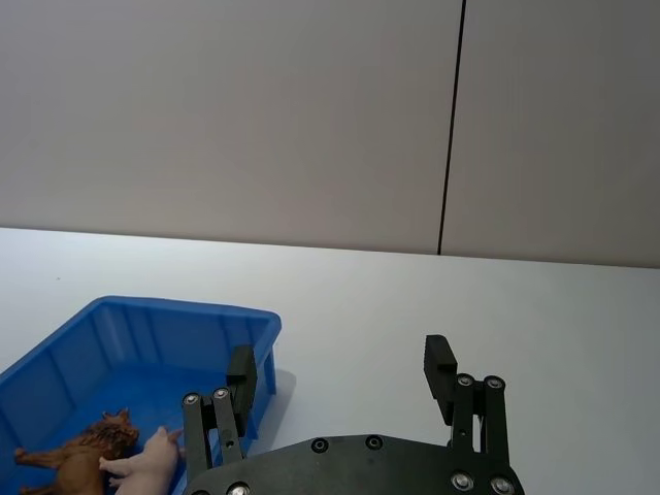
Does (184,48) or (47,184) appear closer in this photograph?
(184,48)

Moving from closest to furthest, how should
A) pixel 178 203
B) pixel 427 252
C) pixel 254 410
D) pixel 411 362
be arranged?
pixel 254 410, pixel 411 362, pixel 427 252, pixel 178 203

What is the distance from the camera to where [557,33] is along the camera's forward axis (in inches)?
17.03

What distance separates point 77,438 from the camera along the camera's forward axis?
28.4cm

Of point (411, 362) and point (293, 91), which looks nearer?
point (411, 362)

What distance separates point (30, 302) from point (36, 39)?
35.2 centimetres

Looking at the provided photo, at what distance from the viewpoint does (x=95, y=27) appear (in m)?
0.522

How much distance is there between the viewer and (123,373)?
1.237 feet

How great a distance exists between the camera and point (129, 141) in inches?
23.14

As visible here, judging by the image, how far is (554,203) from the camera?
0.515 m

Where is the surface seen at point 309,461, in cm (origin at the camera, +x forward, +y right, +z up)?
(10.7, -0.5, -5.7)

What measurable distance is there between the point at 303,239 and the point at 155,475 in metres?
0.392

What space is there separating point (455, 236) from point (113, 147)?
1.680 feet

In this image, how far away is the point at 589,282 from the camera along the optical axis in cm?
50.1

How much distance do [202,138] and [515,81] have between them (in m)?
0.405

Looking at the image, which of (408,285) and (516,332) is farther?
(408,285)

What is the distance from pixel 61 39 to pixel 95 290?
33.8cm

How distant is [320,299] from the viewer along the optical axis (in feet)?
1.589

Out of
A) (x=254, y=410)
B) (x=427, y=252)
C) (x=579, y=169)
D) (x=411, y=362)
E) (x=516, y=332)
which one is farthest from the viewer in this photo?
(x=427, y=252)

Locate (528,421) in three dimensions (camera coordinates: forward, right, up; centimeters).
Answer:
(32.4, 16.1, -14.0)

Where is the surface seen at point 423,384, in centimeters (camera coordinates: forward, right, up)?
(36.2, 8.5, -12.2)

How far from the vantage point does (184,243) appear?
24.71 inches

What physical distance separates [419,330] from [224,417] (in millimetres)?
319
